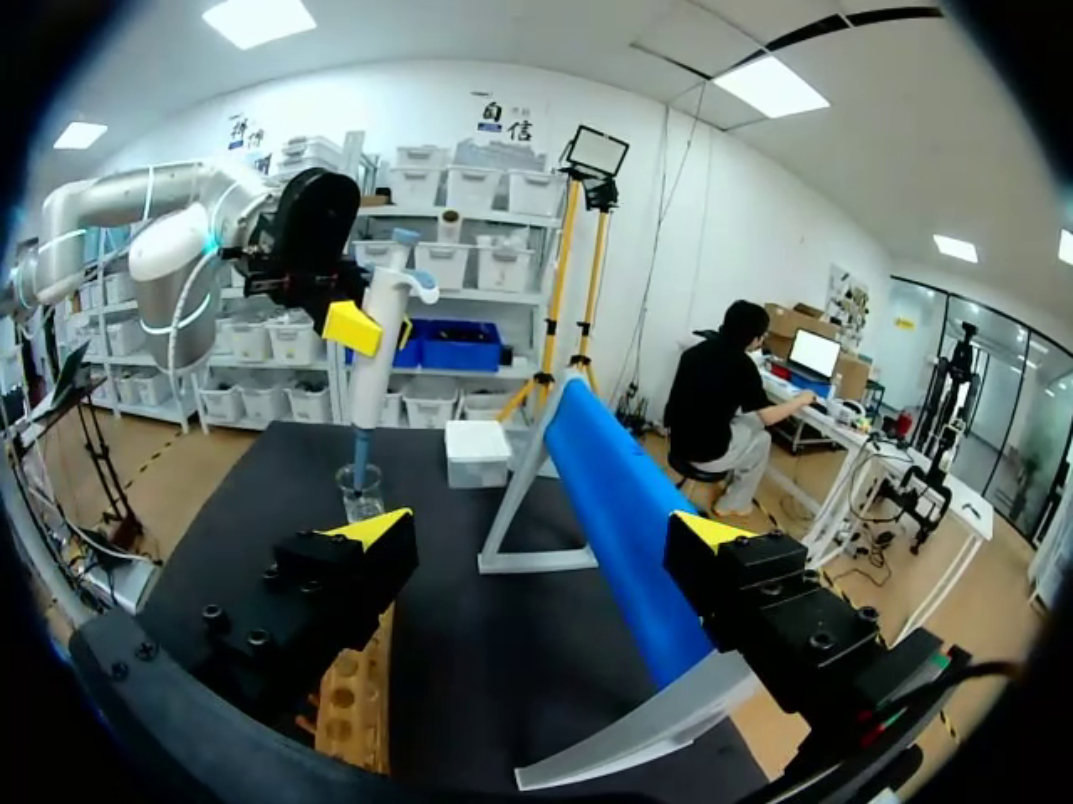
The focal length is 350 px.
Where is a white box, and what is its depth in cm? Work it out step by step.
Position in the image: (478, 451)
Opposite edges: (446, 454), (510, 454)
Apparent size = 510 - 446 = 64 px
Physical size ≈ 10.4 cm
Depth = focal length * physical size / apparent size = 350 * 10.4 / 64 = 56.9 cm
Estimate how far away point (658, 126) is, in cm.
203.0
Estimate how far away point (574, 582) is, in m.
0.41
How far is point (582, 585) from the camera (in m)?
0.40
